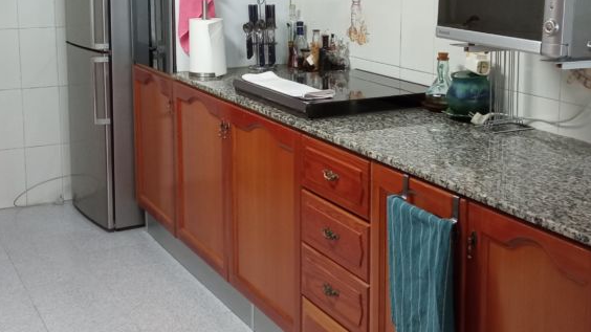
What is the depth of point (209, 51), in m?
3.443
